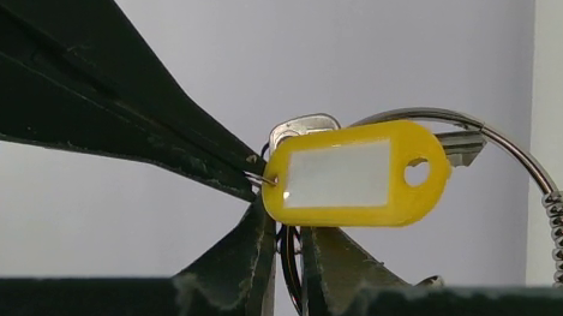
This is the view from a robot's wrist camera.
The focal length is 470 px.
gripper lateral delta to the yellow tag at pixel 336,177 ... right 1.0 centimetres
